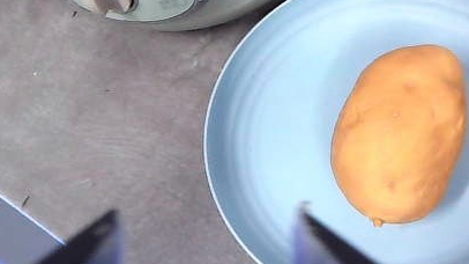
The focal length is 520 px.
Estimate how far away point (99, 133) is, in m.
0.38
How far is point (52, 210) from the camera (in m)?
0.38
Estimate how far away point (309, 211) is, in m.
0.30
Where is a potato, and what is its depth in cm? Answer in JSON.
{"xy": [399, 133], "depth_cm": 24.4}
